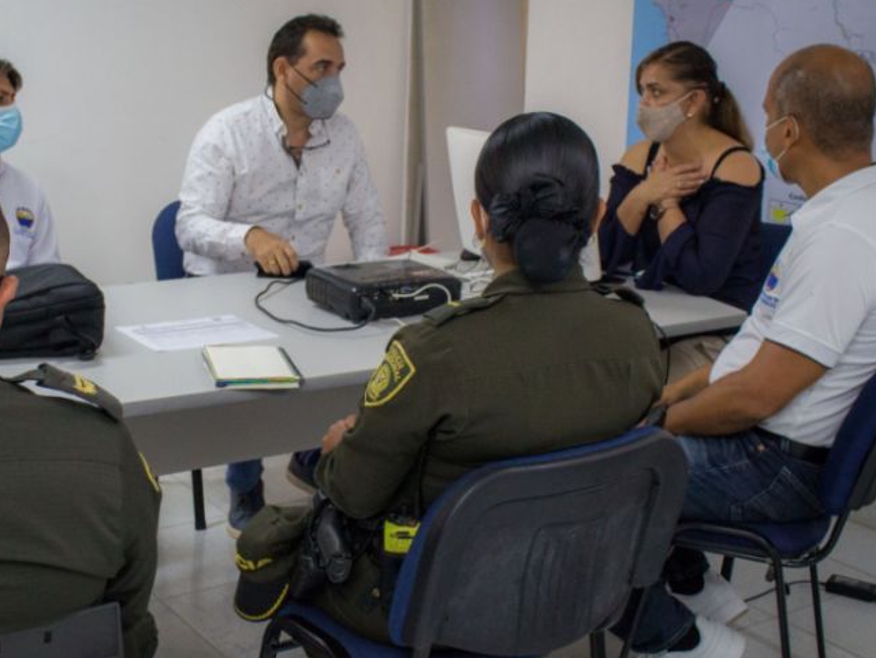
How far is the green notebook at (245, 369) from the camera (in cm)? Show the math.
Endpoints: (207, 366), (295, 366)
True size ≈ 16.7 cm
Size in pixels = 295 − 207 = 88 px
Focal length ≈ 1140 px
Depth = focal length × true size / size in pixels = 1140 × 16.7 / 88 = 216.3 cm
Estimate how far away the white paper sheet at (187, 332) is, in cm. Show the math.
Endpoints: (116, 326), (277, 337)
True size ≈ 35.1 cm
Size in pixels = √((277 − 116)² + (337 − 326)²) = 161 px
Depth = focal length × true size / size in pixels = 1140 × 35.1 / 161 = 248.5 cm
